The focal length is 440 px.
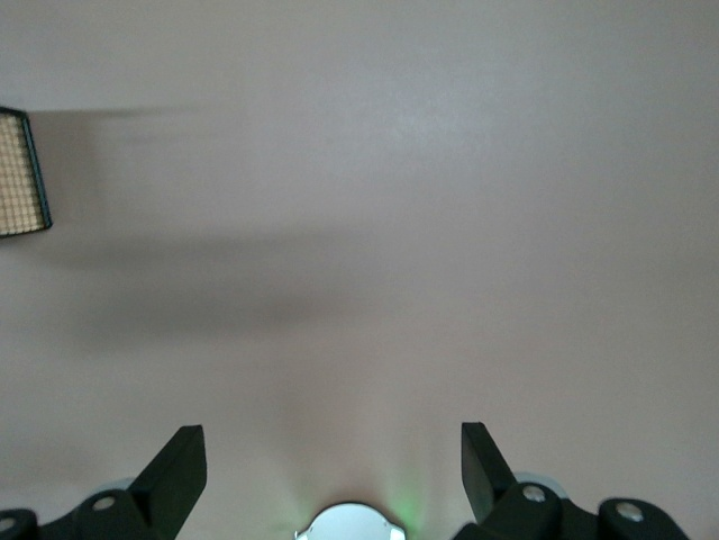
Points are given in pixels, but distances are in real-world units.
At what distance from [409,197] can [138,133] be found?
0.381 m

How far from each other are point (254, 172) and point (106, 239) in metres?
0.237

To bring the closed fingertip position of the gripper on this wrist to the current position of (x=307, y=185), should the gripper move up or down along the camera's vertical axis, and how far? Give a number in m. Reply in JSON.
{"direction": "up", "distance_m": 0.181}

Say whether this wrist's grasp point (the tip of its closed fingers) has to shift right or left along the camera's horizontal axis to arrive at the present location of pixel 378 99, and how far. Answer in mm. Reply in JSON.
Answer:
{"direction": "right", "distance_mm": 32}

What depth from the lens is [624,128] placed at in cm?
60.0

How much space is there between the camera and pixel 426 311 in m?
0.659

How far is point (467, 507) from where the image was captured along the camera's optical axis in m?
0.749

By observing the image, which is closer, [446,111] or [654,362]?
[446,111]

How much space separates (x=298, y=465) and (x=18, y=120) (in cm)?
64.1

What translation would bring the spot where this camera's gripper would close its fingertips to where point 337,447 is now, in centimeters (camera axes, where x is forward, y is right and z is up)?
(55.0, -3.0, -22.9)

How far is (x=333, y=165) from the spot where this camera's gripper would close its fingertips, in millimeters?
487

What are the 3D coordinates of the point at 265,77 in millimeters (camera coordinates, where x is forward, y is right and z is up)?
(574, -128, 258)

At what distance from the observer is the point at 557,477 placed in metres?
0.737

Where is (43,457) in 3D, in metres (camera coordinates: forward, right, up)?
(0.705, -0.523, -0.304)

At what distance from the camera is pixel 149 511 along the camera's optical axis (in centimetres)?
11.4

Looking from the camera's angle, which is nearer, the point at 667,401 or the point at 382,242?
the point at 382,242

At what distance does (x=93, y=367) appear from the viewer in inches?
26.34

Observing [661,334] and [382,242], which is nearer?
[382,242]

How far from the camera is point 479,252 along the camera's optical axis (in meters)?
0.639

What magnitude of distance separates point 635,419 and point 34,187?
0.974m

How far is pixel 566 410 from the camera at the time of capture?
706mm

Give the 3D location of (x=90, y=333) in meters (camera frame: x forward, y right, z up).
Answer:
(0.656, -0.414, -0.094)

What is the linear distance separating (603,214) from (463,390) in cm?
33.9

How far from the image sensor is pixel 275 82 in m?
0.576

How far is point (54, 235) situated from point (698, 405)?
40.77 inches
